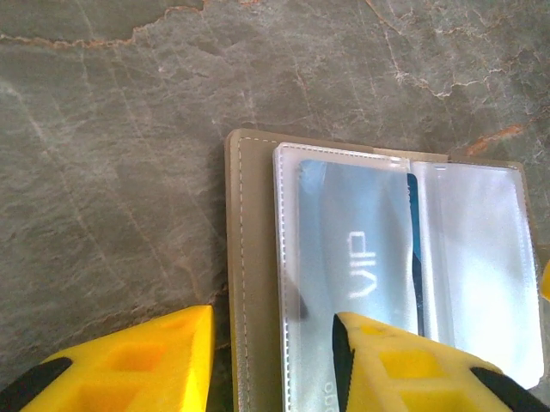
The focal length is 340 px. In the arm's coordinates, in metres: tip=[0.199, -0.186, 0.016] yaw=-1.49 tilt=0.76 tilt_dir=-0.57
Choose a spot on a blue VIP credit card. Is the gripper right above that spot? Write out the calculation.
Blue VIP credit card: at (357, 249)
Where the gripper would land: (268, 328)
Offset right in the image ≈ 0.029 m
Offset up in the image ≈ 0.023 m
Image right, in the arm's axes = (cos(yaw), sin(yaw)) = (cos(-1.49), sin(-1.49)) = (0.081, -0.997)
Image up, in the arm's axes = (-sin(yaw), cos(yaw)) = (0.997, 0.081)
Move = offset right · image right + offset up · image up = 0.029 · (0.081, -0.997) + 0.023 · (0.997, 0.081) = (0.025, -0.027) m
New position = tip + move = (0.199, -0.186) + (0.025, -0.027) = (0.224, -0.213) m
Length of the move = √(0.025² + (-0.027)²) = 0.037 m
Lined up (within 0.02 m)? 0.037 ≥ 0.02, so no
